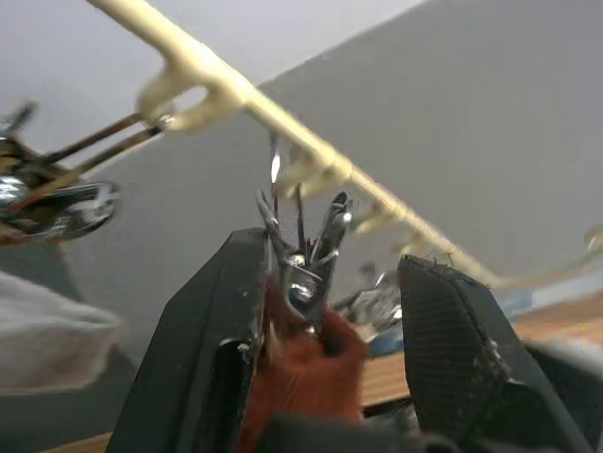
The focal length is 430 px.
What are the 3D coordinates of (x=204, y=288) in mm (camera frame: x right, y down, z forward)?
(-17, 11, 75)

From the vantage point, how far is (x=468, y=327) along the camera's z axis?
0.243 ft

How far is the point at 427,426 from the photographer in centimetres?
8.0

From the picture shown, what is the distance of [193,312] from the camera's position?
7.0 cm

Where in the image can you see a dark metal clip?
(303, 252)

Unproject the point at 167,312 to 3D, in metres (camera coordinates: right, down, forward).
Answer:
(-0.022, 0.014, 0.070)

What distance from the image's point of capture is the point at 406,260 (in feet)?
0.365

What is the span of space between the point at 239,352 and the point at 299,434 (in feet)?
0.070

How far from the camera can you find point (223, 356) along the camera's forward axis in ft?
0.211

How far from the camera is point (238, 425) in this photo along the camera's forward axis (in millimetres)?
66

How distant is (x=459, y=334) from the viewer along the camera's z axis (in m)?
0.076

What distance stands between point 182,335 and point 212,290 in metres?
0.011

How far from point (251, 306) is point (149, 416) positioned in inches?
0.89

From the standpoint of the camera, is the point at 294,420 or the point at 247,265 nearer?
the point at 294,420

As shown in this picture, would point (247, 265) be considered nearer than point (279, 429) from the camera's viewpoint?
No

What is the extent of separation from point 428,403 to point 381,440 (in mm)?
38

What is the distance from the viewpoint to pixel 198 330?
66mm
